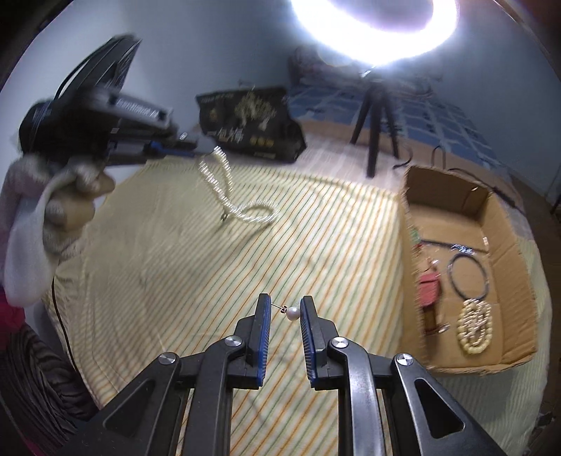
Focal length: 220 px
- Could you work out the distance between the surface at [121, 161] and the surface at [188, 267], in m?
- roughly 0.158 m
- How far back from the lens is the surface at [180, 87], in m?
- Approximately 0.463 m.
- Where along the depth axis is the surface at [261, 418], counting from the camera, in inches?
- Depth: 5.8 in.
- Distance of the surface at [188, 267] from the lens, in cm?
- Around 26.2 cm.
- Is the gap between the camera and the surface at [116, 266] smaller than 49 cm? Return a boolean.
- true
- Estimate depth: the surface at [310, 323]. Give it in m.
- About 0.094 m from the camera.
